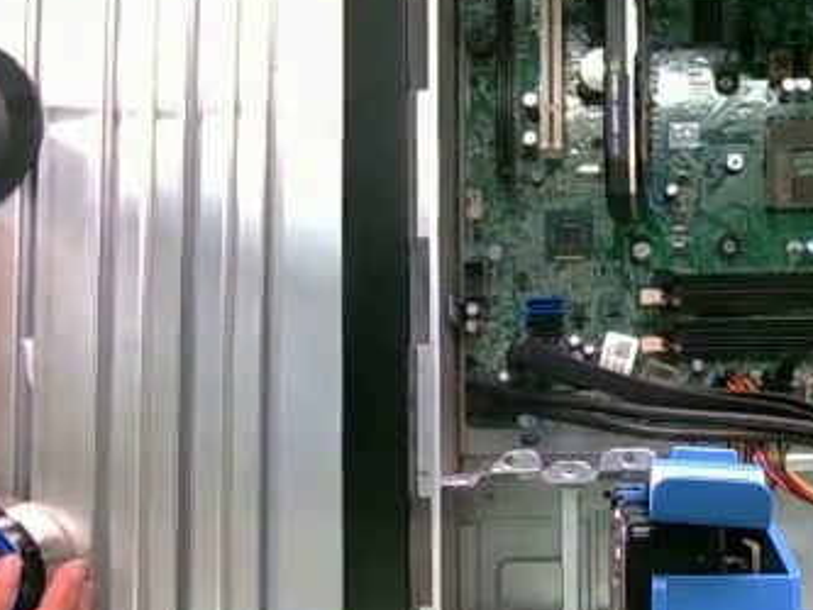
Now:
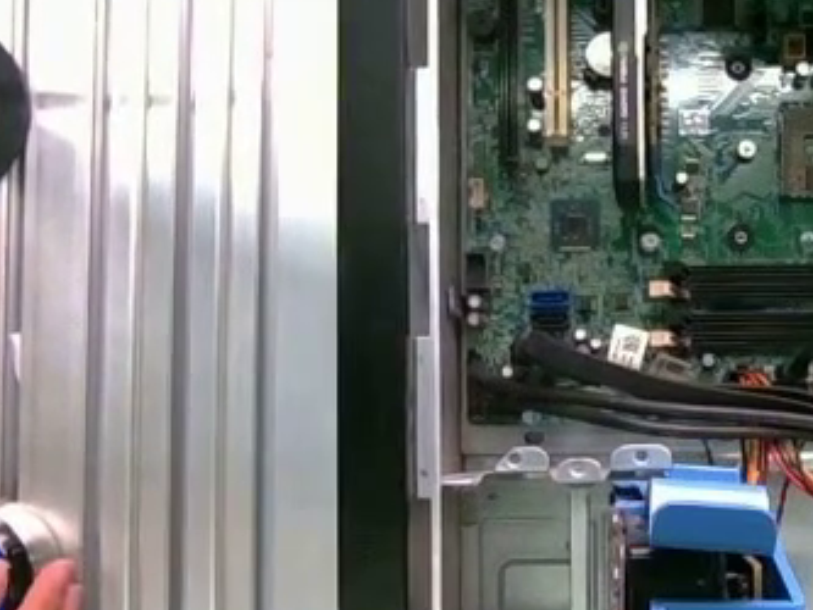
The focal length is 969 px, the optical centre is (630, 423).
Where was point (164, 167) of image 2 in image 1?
[172, 177]
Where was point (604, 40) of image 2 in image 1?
[597, 56]
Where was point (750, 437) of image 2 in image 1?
[737, 441]
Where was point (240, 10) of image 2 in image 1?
[245, 26]
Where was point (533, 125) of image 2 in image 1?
[529, 138]
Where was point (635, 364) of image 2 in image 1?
[626, 370]
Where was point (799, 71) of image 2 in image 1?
[785, 87]
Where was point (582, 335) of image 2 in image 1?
[576, 341]
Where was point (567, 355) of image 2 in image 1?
[562, 360]
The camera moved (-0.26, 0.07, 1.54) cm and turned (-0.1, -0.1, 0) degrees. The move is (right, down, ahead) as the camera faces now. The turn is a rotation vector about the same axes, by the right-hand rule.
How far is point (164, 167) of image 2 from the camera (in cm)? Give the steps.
Same point in image 1: (172, 177)
Lens distortion: small
Corrected for the turn = (172, 177) rotated by (0.1, 0.1, 0) degrees = (174, 175)
Parallax in x = 174 − 164 = 10 px
Pixels from centre = 174 − 630 = -456 px
Depth = (focal length × move right − pixels from centre × move ahead) ÷ parallax = (969 × (-0.26) − (-456) × 1.54) ÷ 10 = (-251.94 − (-702.24)) ÷ 10 = 450.3 ÷ 10 = 45.0 cm
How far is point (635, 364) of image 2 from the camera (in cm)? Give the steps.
Same point in image 1: (626, 370)
Lens distortion: small
Corrected for the turn = (626, 370) rotated by (0.1, 0.1, 0) degrees = (628, 368)
Parallax in x = 628 − 635 = -7 px, too small to triangulate
Depth by eye ≈ 35.0 cm
